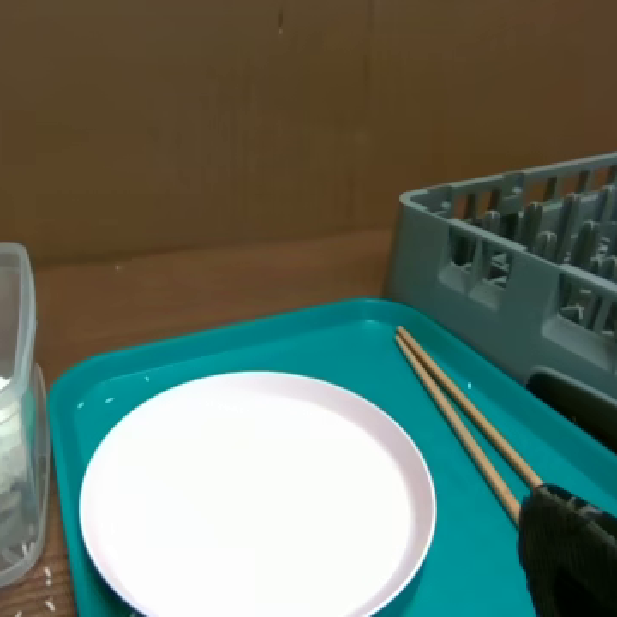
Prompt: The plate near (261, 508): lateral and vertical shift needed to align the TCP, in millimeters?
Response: 2 mm right, 157 mm down

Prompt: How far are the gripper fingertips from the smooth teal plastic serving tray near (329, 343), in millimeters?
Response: 361 mm

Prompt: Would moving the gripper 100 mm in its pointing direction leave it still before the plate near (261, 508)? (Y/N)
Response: Y

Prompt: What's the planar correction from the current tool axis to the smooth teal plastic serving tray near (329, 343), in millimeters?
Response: 58 mm right, 151 mm down

